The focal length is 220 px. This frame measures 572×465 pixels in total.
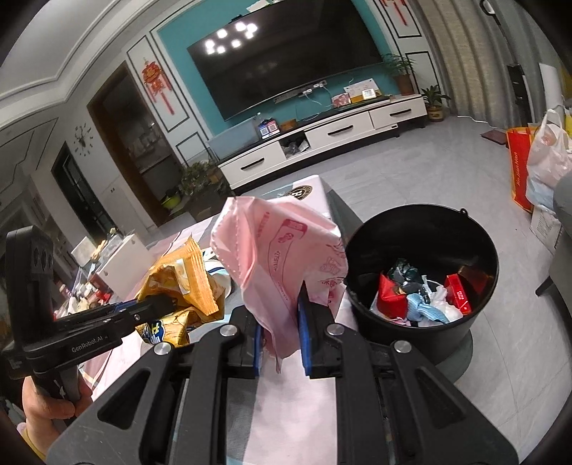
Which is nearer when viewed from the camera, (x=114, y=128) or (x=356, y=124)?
(x=356, y=124)

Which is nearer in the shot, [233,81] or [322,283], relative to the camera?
[322,283]

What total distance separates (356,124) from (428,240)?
1683mm

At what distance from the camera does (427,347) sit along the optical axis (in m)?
0.194

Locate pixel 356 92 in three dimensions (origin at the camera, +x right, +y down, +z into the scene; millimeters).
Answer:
(701, -1342, 1716)

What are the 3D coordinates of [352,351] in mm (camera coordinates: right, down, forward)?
(23, 39, 63)

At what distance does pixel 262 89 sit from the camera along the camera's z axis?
1.745 meters

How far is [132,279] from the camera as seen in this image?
55.7 centimetres

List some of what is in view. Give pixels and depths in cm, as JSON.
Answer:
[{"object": "black bin", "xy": [422, 229], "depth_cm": 32.2}, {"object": "pink bag", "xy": [278, 258], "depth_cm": 9.5}]

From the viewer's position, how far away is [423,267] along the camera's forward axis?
360mm

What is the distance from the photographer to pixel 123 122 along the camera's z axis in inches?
93.05

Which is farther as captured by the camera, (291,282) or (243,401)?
(243,401)

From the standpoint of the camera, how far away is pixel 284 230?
0.095m

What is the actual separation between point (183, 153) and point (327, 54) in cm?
181.9

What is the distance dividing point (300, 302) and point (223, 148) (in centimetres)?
205.6

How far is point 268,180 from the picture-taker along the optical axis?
2023 mm

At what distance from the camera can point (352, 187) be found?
1344 millimetres

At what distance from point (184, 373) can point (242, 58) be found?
2269mm
